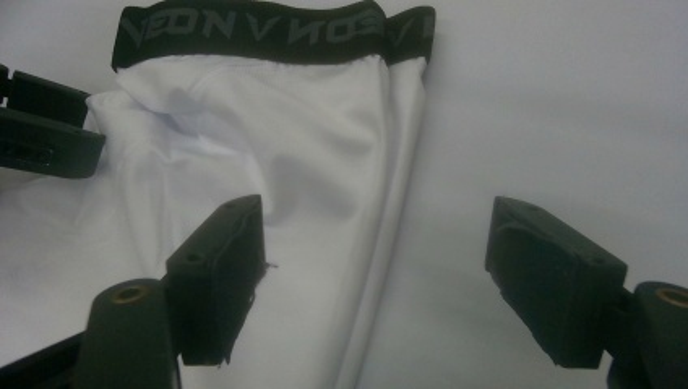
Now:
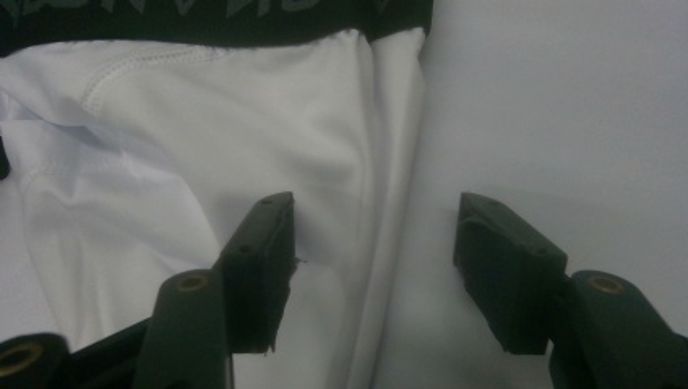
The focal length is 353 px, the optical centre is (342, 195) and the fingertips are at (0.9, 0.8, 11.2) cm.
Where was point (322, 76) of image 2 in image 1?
[353, 86]
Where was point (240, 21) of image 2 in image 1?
[297, 47]
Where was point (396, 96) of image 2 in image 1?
[405, 103]
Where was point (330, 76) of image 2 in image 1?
[359, 86]
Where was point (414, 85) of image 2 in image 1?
[417, 96]
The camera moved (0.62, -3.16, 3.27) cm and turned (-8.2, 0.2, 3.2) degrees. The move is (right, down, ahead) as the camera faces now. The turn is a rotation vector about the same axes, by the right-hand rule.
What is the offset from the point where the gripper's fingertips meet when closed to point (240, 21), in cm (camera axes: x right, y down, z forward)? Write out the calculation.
In image 1: (297, 47)
Lens distortion: small
Corrected for the turn = (297, 47) rotated by (8.2, -0.2, -3.2) degrees = (282, -14)
Disparity in x = 282 - 240 = 42 px
Pixels from centre = 282 - 342 = -60 px
Depth = (focal length × move right - pixels from centre × move ahead) / disparity = (353 × 0.62 - (-60) × 3.27) / 42 = (218.86 - (-196.2)) / 42 = 415.06 / 42 = 9.9 cm
Right of the camera = (x - centre x) × depth / focal length = (240 - 342) × 9.9 / 353 = -2.9 cm
Down from the camera = (y - centre y) × depth / focal length = (21 - 195) × 9.9 / 353 = -4.9 cm
From the fingertips = (right, down, depth) - fingertips = (-2.9, -4.9, 9.9) - (0.9, 0.8, 11.2) = (-3.8, -5.7, -1.3) cm
Between the fingers? no
